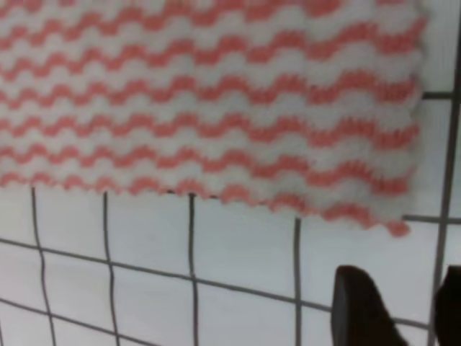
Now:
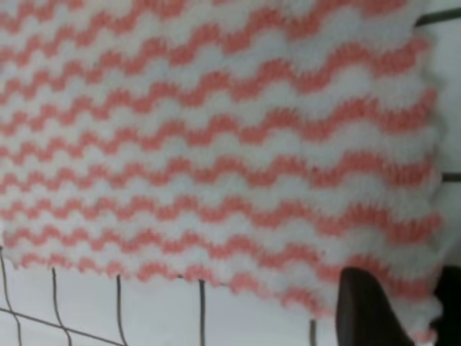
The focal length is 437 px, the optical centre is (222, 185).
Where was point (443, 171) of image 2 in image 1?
[423, 91]
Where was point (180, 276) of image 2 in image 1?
[170, 191]
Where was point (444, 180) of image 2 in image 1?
[423, 98]
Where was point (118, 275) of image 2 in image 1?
[105, 192]
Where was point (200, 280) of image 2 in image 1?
[191, 193]
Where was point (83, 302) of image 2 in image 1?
[66, 221]
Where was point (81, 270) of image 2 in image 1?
[67, 188]
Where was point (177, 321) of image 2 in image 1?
[165, 234]
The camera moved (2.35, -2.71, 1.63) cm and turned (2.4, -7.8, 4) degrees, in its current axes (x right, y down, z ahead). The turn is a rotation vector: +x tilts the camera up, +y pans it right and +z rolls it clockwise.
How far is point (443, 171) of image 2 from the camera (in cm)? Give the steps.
Match in image 1: (423, 91)
Lens distortion: small
Without the rotation = (423, 91) rotated by (-2.4, 7.8, -4) degrees = (491, 87)
Shift in y = 87 - 171 = -84 px
Pixels from centre = 87 - 185 = -98 px
Depth = (focal length * move down - pixels from centre * move ahead) / shift = (437 * (-2.71) - (-98) * 1.63) / (-84) = (-1184.27 - (-159.74)) / (-84) = -1024.53 / (-84) = 12.2 cm
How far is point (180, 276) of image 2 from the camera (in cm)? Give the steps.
Match in image 1: (170, 191)
Lens distortion: small
Without the rotation = (170, 191) rotated by (-2.4, 7.8, -4) degrees = (231, 211)
Shift in y = 211 - 276 = -65 px
Pixels from centre = 211 - 185 = 26 px
Depth = (focal length * move down - pixels from centre * move ahead) / shift = (437 * (-2.71) - 26 * 1.63) / (-65) = (-1184.27 - 42.38) / (-65) = -1226.65 / (-65) = 18.9 cm
